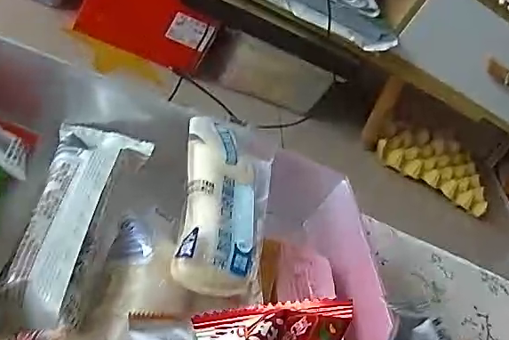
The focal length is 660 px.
[request] Which arrow key, left or right, moves a cursor on this image from the white-wrapped bar toward the cream roll?
[reply] right
[request] If a robot sorting these two by position mixed up its rule and ordered them left-to-right instead of right-to-left, which comes first, the cream roll or the white-wrapped bar?
[reply] the white-wrapped bar
